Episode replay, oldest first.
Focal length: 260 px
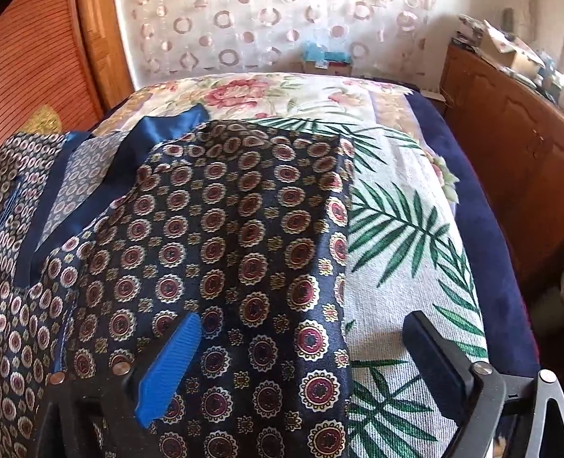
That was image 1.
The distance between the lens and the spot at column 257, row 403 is 0.087 metres.
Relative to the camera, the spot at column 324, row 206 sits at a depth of 0.131 metres.
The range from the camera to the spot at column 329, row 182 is 0.141 metres.
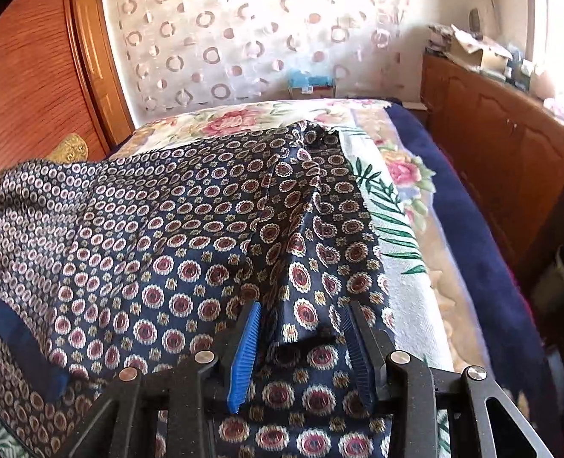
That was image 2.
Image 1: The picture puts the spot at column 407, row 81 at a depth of 1.503 metres.
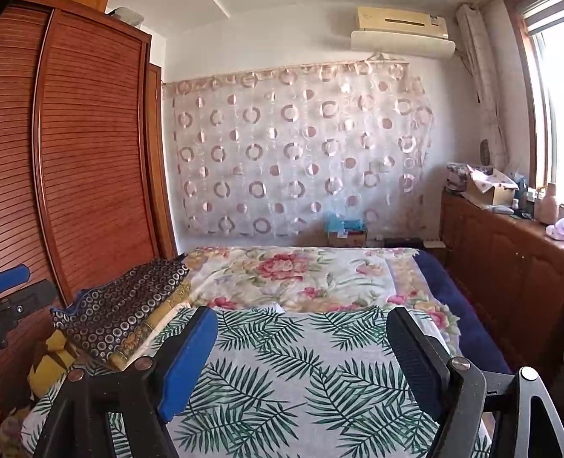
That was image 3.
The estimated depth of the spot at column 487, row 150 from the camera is 1.612 metres.
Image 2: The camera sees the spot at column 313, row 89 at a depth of 1.587 metres.
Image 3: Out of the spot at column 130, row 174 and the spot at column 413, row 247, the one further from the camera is the spot at column 413, row 247.
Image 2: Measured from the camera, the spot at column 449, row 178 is 0.683 metres away.
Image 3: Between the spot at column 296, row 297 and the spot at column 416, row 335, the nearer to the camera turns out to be the spot at column 416, row 335.
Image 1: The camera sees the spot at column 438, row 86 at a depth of 1.469 metres.
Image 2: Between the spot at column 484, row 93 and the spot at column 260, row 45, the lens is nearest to the spot at column 484, row 93.
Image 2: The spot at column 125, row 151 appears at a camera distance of 1.101 metres.
